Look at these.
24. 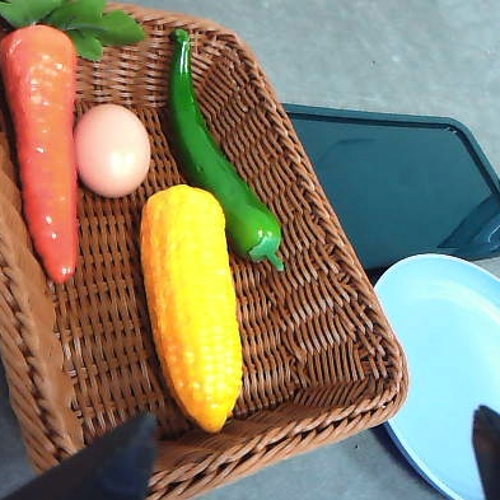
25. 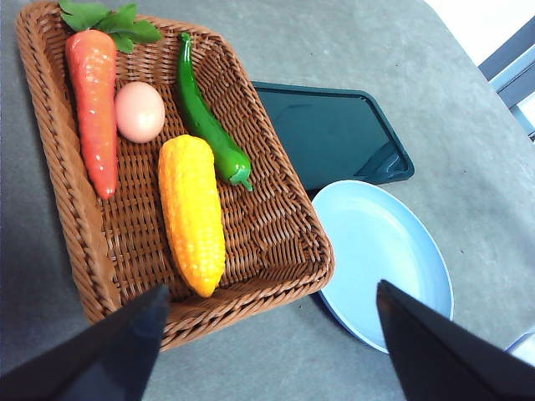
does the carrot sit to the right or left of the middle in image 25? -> left
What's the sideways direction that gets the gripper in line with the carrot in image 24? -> left
